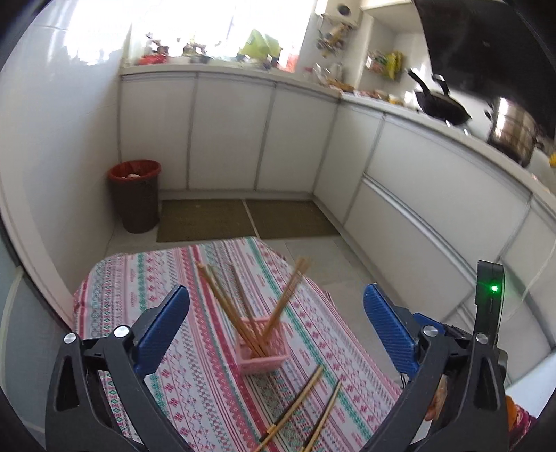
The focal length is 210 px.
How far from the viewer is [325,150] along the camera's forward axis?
4.128ft

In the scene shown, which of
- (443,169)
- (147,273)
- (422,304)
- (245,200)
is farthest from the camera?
(245,200)

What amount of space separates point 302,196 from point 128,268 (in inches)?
46.59

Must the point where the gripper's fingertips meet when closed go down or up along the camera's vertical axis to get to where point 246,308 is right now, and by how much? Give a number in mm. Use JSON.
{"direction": "down", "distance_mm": 130}

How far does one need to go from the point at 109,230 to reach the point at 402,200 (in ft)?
4.314

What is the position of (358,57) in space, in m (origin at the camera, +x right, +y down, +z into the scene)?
(0.611, -1.293, 1.160)

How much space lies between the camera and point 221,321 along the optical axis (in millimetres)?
398

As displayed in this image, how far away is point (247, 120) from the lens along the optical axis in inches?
39.53

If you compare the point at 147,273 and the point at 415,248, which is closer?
the point at 147,273

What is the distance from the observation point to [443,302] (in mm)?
571

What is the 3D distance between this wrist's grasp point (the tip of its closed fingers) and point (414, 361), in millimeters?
91

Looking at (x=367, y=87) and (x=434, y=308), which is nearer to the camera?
(x=434, y=308)

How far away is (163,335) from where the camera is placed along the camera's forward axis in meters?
0.077

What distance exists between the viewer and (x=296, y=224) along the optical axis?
123.9cm

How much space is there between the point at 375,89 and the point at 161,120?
148.3cm

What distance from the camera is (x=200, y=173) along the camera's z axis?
110.5cm

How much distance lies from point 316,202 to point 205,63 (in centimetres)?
120.8

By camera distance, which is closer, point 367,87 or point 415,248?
point 415,248

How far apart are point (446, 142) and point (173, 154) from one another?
1227mm

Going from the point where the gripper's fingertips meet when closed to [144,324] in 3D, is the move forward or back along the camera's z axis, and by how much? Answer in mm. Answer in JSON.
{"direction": "back", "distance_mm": 59}

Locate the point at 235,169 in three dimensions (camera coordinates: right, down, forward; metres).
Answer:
(-0.240, -0.327, 1.161)

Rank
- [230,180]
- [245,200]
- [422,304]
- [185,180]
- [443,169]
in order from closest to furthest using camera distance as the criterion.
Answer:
[443,169], [422,304], [185,180], [230,180], [245,200]

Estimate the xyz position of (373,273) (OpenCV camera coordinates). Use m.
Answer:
(0.470, 0.227, 0.965)

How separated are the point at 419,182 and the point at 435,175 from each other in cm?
8.1

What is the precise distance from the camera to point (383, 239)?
877 mm

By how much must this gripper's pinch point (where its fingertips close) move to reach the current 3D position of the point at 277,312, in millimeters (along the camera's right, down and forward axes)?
(0, 96, 184)

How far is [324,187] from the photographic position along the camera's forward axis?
4.263ft
